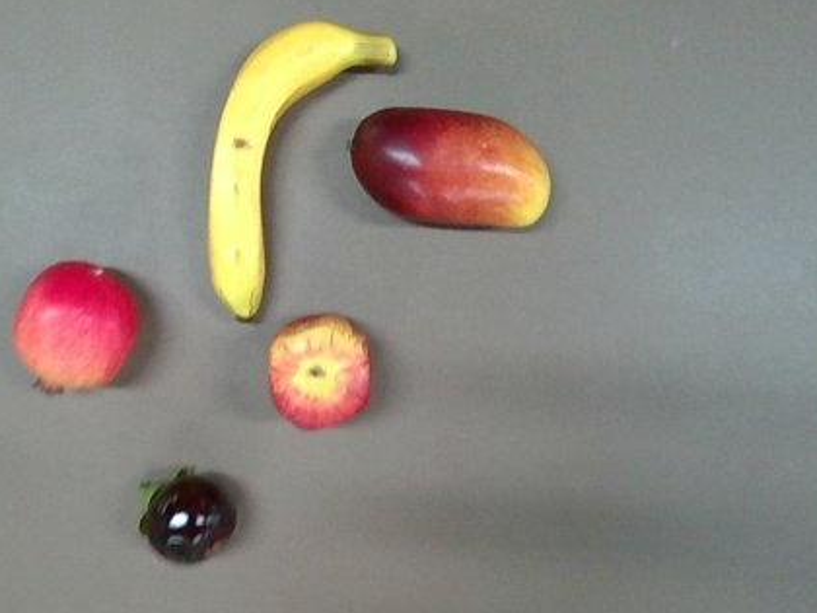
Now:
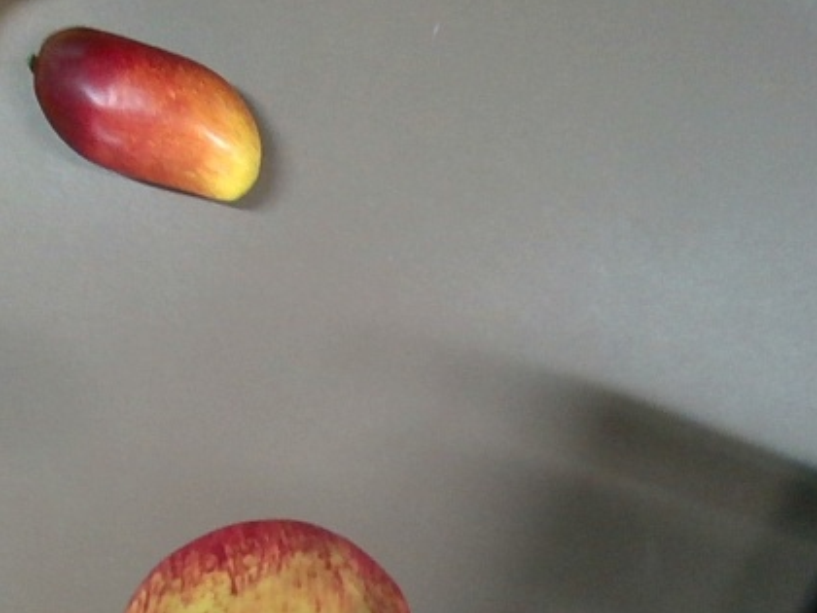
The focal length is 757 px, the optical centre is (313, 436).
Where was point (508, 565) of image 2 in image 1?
out of view
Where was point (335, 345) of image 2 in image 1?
[629, 337]
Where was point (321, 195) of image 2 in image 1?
[598, 207]
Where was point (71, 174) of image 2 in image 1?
[375, 234]
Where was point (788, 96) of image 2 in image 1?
out of view
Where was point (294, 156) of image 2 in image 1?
[570, 179]
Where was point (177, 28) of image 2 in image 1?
[453, 92]
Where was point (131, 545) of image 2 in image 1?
[463, 554]
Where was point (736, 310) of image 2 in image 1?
out of view
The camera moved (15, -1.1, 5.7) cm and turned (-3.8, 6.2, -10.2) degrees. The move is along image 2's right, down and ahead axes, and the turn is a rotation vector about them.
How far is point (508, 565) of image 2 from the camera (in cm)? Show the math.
In image 1: out of view, so can't triangulate
Depth: about 48.3 cm
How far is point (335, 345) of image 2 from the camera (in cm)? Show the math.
In image 1: (629, 337)
Lens distortion: small
Without the rotation = (629, 337) rotated by (3.8, -6.2, 10.2) degrees = (555, 339)
Parallax in x = 555 - 335 = 220 px
Pixels from centre = 555 - 313 = 242 px
Depth = (focal length * move right - pixels from centre * move ahead) / parallax = (757 * 15 - 242 * 5.7) / 220 = (11355 - 1379.4) / 220 = 9975.6 / 220 = 45.3 cm
